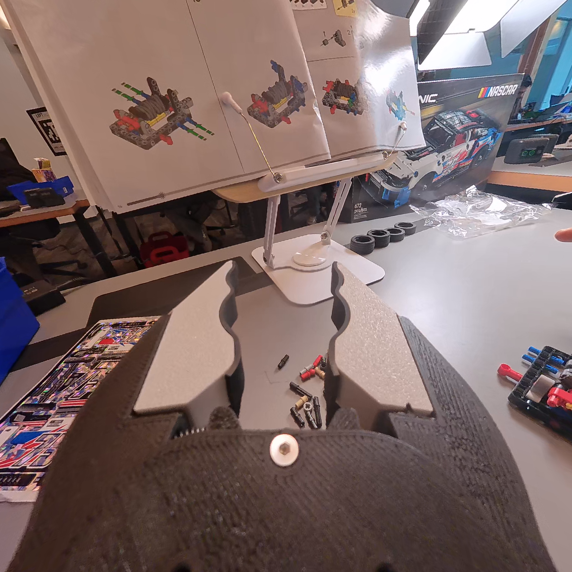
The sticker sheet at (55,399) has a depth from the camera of 0.241 meters.
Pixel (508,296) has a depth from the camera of 0.311 meters.
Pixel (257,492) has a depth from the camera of 0.044 meters.
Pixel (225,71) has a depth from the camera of 0.242 meters.
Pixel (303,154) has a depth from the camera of 0.284 meters.
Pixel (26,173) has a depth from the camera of 1.656 meters.
